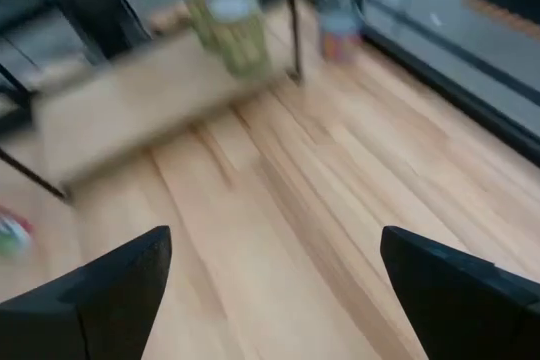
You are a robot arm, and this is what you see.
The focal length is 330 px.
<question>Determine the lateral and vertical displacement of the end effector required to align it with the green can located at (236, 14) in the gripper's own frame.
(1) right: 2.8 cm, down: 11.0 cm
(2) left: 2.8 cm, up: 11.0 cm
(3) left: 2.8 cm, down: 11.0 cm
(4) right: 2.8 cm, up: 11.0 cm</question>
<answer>2</answer>
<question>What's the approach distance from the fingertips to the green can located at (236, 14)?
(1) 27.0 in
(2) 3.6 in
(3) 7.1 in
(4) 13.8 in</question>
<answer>4</answer>
